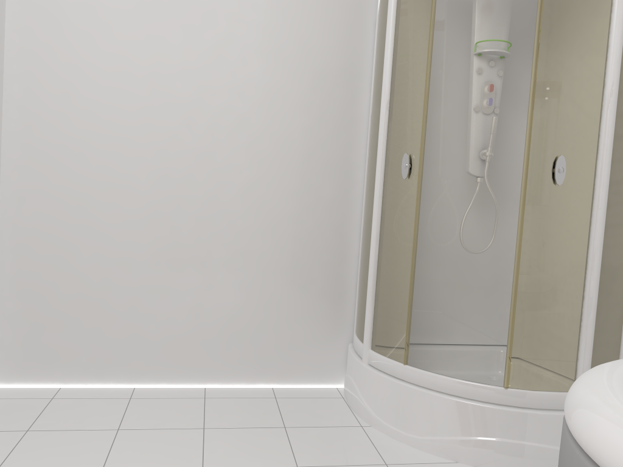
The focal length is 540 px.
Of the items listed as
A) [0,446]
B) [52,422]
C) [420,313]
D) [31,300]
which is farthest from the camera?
[420,313]

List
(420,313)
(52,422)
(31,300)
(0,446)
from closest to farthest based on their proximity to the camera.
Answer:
(0,446), (52,422), (31,300), (420,313)

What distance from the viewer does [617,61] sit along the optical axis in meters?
1.92

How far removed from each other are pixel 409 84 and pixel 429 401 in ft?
4.19

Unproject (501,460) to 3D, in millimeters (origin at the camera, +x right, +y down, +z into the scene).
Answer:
(701, 836, 1990)

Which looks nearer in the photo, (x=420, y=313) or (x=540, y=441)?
(x=540, y=441)

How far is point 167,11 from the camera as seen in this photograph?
251 cm

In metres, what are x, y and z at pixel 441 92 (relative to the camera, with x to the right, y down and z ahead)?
(0.66, -0.72, 2.75)

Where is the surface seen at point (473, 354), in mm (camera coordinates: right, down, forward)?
(850, 633, 2828)

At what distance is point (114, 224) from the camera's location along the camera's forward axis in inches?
99.7

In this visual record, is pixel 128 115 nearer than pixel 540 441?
No

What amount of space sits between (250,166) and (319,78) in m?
0.55

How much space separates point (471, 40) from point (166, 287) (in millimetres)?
1897

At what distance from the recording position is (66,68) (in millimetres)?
2447

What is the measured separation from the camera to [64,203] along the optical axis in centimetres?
249

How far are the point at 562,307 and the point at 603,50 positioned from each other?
94cm

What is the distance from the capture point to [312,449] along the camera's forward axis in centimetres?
207

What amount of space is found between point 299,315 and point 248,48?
52.4 inches

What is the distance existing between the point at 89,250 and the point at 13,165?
502mm

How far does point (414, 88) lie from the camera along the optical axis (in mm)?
2203

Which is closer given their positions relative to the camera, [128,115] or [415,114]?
[415,114]

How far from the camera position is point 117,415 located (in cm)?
226

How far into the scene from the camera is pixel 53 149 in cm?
246
